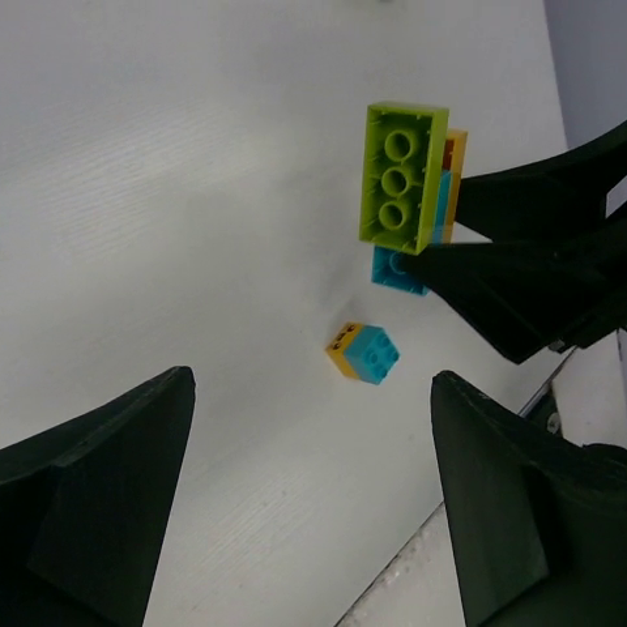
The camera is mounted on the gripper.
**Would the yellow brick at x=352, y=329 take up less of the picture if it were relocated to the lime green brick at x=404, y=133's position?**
No.

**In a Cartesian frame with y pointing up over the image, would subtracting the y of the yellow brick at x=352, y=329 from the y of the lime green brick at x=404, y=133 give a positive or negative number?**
Positive.

